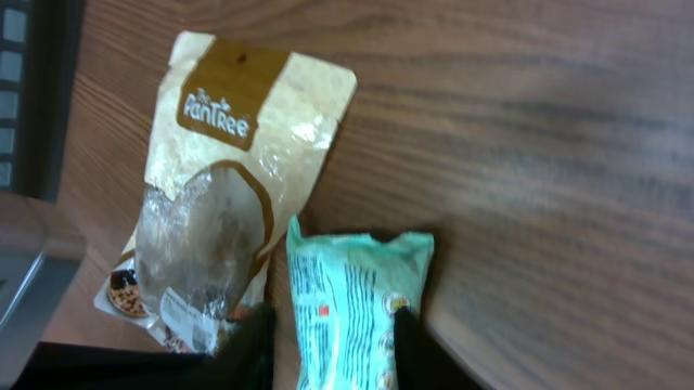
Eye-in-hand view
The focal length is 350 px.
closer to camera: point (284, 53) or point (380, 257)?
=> Point (380, 257).
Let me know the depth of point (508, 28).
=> About 14.9 cm.
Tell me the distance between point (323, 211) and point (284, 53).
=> About 9.5 cm.
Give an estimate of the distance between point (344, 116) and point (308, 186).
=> About 4.4 cm.
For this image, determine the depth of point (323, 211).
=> About 20.6 cm.
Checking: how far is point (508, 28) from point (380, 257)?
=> About 11.4 cm.
